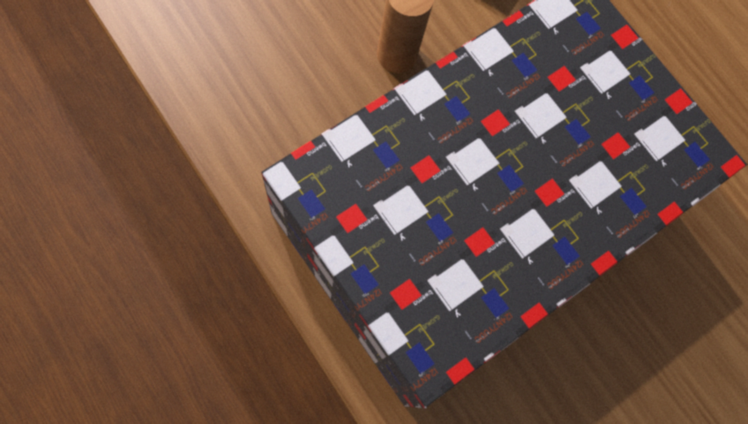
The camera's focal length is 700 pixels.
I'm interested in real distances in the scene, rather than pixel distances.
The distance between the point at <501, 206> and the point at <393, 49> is 15 cm.
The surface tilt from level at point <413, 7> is 0 deg.
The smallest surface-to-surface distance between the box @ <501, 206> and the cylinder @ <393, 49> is 4 cm.
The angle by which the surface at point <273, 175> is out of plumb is 90 deg.
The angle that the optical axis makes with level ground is 75 deg.
